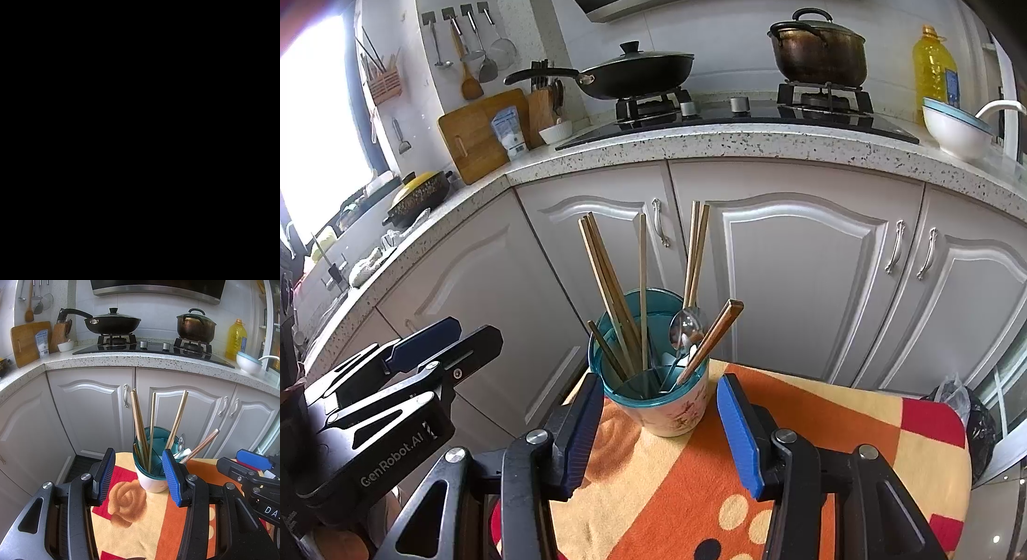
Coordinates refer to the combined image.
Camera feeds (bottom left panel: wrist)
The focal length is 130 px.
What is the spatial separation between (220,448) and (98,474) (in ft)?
2.735

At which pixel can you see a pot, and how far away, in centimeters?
(196, 326), 49.4 centimeters

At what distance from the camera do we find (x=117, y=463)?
15.35 inches

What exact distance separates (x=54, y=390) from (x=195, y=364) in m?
0.659

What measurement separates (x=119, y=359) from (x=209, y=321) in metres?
0.514

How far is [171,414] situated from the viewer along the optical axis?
59.5 centimetres

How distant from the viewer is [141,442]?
11.45 inches

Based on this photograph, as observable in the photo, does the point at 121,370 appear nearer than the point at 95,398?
Yes

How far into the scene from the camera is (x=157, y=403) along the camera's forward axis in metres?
0.569

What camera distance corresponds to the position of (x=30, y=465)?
0.440 m

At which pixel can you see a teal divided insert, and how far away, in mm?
(153,469), 312 mm

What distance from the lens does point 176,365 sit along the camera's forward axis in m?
0.432

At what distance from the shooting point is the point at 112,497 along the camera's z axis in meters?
0.301

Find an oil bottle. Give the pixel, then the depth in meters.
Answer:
(237, 338), 0.615 meters

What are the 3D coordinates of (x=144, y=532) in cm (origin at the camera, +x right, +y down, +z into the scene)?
(1.3, 26.5, 22.9)

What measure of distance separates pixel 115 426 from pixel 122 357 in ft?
1.163

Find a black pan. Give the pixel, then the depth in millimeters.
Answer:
(114, 324), 516 millimeters

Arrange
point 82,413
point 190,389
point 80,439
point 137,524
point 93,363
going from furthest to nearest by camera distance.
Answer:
1. point 80,439
2. point 82,413
3. point 190,389
4. point 93,363
5. point 137,524

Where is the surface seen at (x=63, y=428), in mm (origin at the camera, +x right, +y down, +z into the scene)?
(-481, 53, 744)

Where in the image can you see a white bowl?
[248, 363]

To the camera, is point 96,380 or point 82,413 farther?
point 82,413

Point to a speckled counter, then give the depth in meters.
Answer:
(140, 363), 0.442 meters

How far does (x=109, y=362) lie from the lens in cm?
44.8
